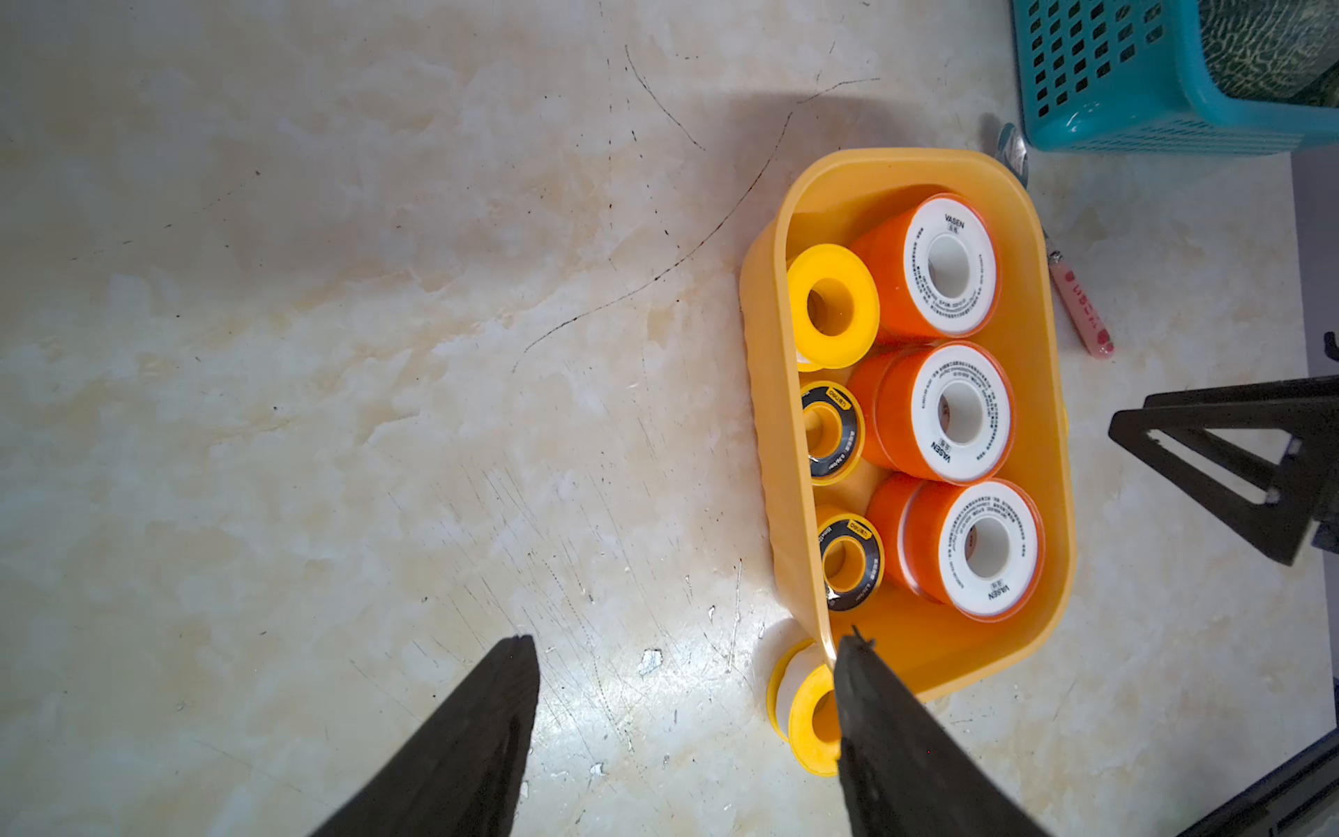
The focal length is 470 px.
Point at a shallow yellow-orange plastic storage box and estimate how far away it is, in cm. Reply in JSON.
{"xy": [941, 649], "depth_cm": 24.9}
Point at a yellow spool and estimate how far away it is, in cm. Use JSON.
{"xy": [834, 294], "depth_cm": 24.0}
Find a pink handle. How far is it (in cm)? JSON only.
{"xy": [1085, 318], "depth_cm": 33.1}
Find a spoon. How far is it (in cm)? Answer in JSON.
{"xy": [1011, 149], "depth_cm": 30.9}
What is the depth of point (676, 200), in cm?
24.9
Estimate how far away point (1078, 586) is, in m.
0.339
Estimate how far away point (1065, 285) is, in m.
0.327
